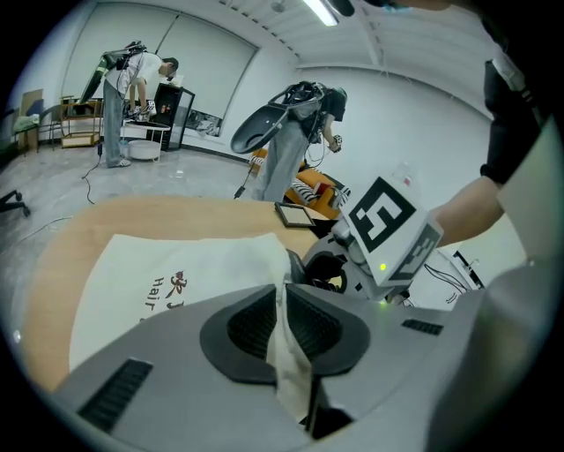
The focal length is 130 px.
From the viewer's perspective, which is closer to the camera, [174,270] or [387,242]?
[387,242]

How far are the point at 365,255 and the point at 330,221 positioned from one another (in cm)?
54.1

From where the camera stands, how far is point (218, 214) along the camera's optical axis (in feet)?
1.07

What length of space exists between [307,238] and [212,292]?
338 millimetres

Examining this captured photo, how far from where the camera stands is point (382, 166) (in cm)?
144.4

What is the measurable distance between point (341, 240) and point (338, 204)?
1.49 m

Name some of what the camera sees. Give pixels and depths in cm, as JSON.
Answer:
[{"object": "cloth bag", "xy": [175, 264], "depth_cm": 15.3}]

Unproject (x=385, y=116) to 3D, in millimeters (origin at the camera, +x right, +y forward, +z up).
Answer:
(1468, 1284, 1470)

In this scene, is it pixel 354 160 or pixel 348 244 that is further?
pixel 354 160

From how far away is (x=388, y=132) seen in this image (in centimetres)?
131.3

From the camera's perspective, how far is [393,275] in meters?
0.08

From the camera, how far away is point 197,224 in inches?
10.41

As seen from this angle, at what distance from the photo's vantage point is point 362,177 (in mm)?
1638

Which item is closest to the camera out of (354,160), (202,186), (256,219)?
(256,219)

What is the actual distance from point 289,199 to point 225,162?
60.70 inches

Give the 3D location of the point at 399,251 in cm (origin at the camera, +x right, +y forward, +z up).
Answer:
(8.8, 7.8, -2.2)

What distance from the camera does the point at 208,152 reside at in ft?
7.82

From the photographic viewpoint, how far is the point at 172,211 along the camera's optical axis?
25.3cm
